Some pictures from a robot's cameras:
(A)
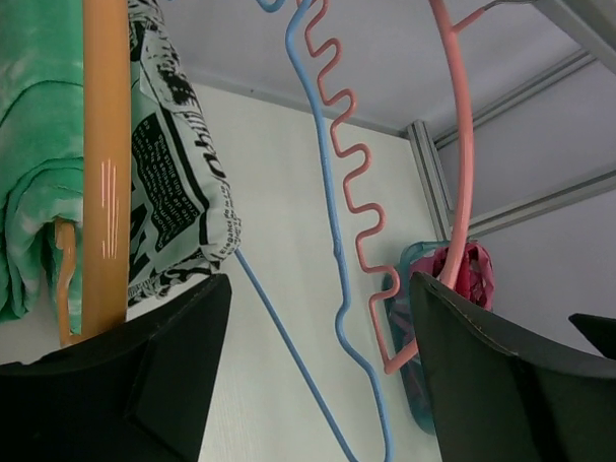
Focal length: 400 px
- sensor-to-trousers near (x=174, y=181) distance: 26.8 centimetres
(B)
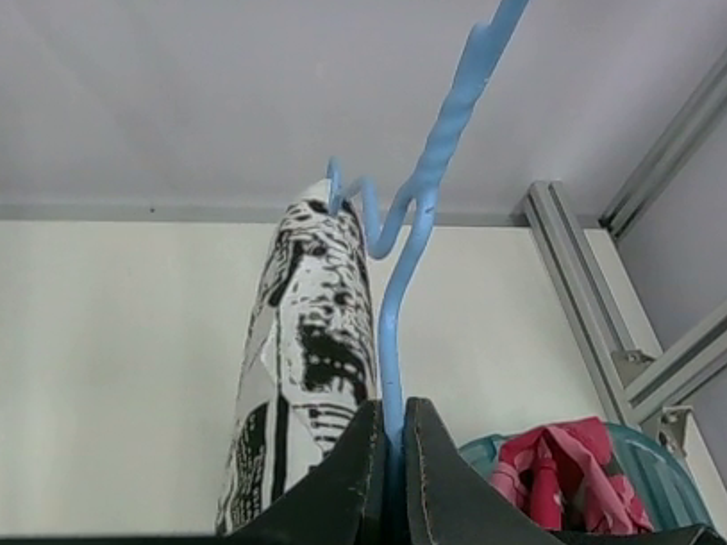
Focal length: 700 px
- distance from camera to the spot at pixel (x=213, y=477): 56.9 centimetres
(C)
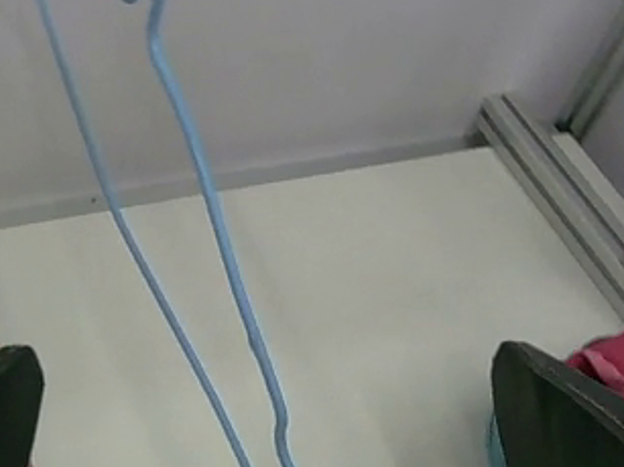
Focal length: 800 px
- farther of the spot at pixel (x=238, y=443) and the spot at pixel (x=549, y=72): the spot at pixel (x=549, y=72)
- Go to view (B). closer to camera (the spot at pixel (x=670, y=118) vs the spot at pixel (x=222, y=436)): the spot at pixel (x=222, y=436)
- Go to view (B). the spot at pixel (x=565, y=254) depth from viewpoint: 78.3 centimetres
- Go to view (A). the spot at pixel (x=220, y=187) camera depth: 26.5 centimetres
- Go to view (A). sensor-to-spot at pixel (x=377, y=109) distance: 89.2 centimetres
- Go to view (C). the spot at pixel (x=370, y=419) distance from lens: 63.7 centimetres
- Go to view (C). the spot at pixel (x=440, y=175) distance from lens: 84.3 centimetres
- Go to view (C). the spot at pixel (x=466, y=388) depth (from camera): 67.5 centimetres
